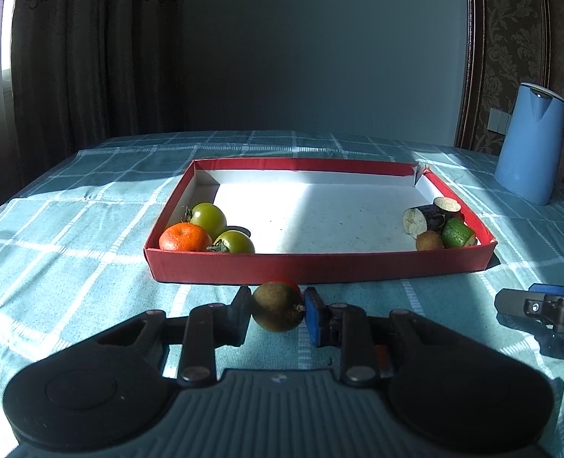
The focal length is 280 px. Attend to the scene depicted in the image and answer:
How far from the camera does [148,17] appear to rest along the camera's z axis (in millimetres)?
827

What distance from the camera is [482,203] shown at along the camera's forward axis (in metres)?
0.35

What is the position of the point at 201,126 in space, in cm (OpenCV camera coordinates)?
(-38.9, -49.5, 126.4)

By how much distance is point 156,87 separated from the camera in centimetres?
101.6

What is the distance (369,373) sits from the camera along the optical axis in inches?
2.40

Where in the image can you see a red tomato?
(294, 286)

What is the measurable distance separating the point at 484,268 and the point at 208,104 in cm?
127.3

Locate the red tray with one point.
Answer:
(320, 266)

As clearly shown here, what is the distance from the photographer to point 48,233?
0.25 meters

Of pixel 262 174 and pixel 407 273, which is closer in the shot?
pixel 407 273

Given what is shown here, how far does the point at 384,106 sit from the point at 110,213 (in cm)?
108.5

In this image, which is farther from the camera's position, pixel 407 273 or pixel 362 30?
pixel 362 30

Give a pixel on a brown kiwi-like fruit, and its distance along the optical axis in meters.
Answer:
[277,306], 0.141 meters

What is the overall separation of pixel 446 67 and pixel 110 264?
1229 millimetres

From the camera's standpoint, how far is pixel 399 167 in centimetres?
37.0

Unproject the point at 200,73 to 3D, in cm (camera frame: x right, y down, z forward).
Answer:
(-37.6, -72.0, 112.6)

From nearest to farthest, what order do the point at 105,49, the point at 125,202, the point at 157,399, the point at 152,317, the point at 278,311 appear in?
1. the point at 157,399
2. the point at 152,317
3. the point at 278,311
4. the point at 125,202
5. the point at 105,49

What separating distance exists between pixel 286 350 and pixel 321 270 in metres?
0.07

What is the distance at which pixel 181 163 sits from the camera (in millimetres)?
431

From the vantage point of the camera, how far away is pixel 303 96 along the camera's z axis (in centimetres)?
109.6
